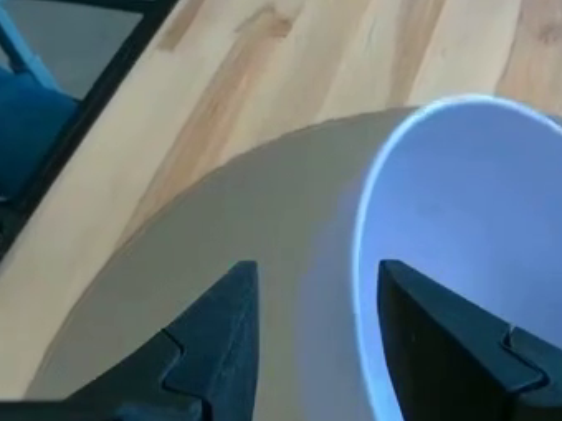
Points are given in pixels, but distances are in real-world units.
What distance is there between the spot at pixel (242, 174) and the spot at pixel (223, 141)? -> I'd say 29 mm.
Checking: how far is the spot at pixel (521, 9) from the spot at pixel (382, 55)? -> They're about 88 mm apart.
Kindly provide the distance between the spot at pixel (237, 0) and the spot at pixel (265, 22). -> My estimate is 35 mm.
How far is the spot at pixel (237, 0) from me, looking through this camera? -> Roughly 377 mm.
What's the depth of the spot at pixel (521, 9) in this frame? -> Estimated at 319 mm.
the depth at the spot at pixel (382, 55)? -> Looks like 322 mm.
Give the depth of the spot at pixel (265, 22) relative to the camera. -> Maybe 360 mm.
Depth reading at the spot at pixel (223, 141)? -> Estimated at 314 mm.
